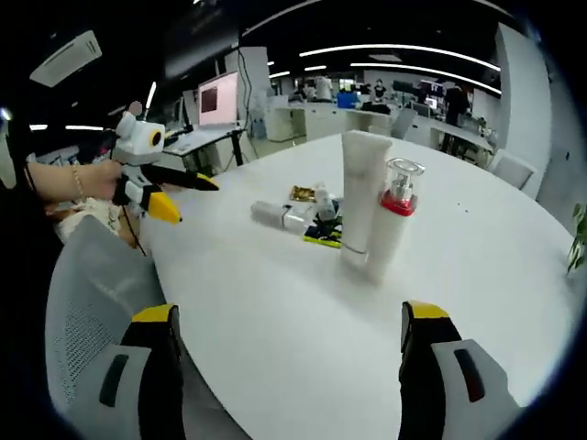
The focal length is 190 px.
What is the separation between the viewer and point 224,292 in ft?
0.864

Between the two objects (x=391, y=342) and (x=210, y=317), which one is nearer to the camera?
(x=391, y=342)

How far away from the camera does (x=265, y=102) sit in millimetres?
3364

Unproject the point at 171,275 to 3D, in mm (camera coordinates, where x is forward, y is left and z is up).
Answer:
(294, 213, -98)

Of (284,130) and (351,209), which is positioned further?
(284,130)

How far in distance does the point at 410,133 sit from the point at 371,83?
3.814m

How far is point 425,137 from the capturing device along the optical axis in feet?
5.418

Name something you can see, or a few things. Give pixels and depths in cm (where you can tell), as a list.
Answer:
- grey mesh chair [92, 284]
- tall white tube [361, 202]: 21.7 cm
- monitor [227, 99]: 63.9 cm
- clear bottle [273, 215]
- green-and-black packet [326, 235]: 34.0 cm

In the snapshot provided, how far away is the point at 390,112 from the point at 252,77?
3.280 metres

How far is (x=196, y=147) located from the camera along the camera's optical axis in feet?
1.873

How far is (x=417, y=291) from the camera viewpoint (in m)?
0.223

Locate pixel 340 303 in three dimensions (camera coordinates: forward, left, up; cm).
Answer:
(23.3, -6.6, -10.8)

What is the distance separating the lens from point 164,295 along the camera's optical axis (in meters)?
0.258

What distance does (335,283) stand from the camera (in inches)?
10.26

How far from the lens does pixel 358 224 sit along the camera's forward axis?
236mm

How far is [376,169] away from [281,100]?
381.1 cm

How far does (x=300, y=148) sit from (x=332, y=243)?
0.584m

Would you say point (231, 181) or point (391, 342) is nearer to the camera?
point (391, 342)
